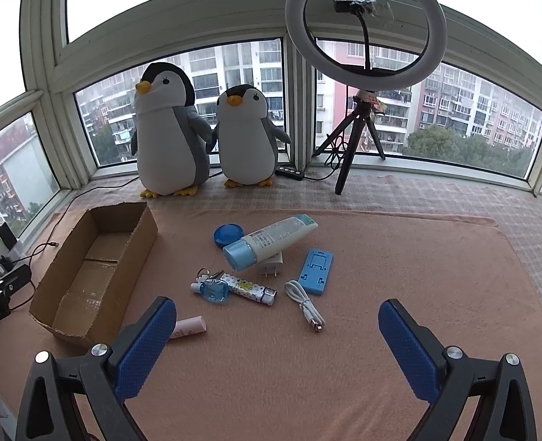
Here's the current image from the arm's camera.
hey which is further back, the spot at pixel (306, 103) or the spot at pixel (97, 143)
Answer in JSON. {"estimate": "spot at pixel (97, 143)"}
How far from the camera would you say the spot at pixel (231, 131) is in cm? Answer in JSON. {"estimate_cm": 45.3}
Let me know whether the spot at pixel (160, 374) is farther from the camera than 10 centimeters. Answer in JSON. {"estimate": true}
